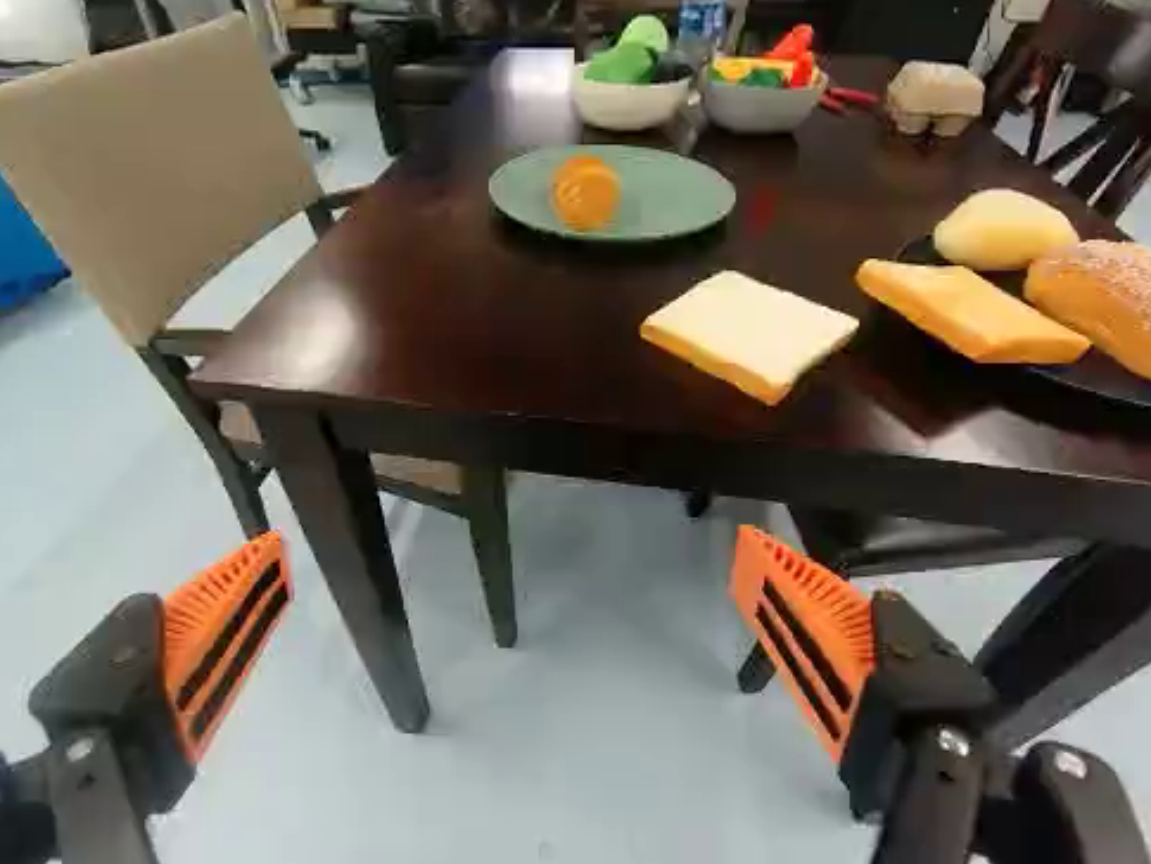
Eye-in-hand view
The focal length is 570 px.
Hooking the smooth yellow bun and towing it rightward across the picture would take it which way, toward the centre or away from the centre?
Away from the centre.
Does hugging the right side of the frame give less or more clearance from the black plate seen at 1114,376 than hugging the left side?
Less.
